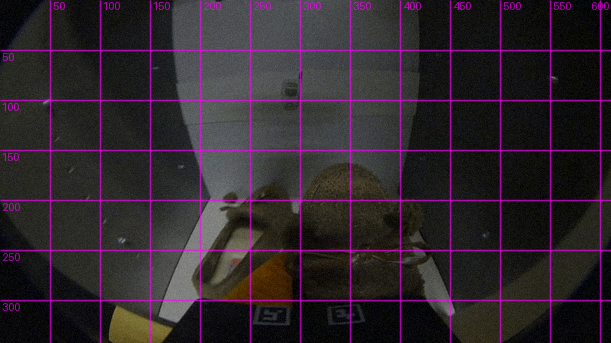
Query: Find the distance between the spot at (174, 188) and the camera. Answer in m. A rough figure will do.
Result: 0.27
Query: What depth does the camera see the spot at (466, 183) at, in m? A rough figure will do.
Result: 0.18
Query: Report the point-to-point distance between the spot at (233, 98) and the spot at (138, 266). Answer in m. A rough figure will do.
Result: 0.27
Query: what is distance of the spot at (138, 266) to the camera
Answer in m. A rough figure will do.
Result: 0.17
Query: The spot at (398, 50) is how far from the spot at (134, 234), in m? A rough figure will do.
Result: 0.41
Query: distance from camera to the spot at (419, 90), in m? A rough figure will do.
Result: 0.26
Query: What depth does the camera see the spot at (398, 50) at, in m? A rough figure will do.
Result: 0.24
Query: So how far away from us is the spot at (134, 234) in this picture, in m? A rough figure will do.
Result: 0.18
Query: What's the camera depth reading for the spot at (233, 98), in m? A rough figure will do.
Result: 0.28
